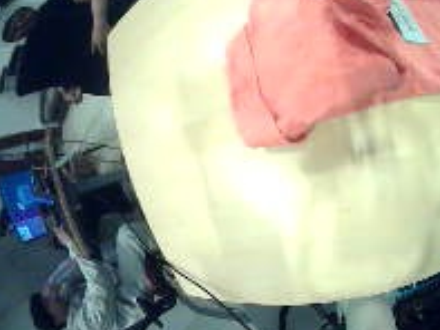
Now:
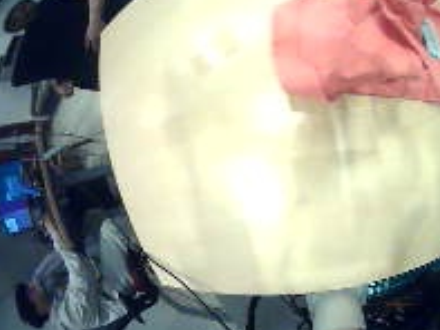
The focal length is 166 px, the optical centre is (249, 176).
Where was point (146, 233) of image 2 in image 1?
[167, 241]
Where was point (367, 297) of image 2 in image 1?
[396, 301]
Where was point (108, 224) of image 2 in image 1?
[124, 229]
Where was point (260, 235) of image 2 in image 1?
[290, 243]
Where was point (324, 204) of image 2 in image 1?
[360, 207]
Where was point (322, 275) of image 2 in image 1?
[354, 280]
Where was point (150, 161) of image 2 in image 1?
[167, 168]
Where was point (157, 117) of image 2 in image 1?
[172, 120]
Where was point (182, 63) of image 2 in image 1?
[195, 61]
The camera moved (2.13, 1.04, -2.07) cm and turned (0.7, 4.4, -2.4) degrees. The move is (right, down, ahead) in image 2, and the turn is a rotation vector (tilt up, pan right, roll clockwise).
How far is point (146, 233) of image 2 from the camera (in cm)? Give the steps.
Same point in image 1: (167, 241)
Lens distortion: too large to triangulate
Depth ≈ 34.4 cm
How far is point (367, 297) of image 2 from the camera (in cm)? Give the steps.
Same point in image 1: (396, 301)
Lens distortion: too large to triangulate
Depth ≈ 27.7 cm
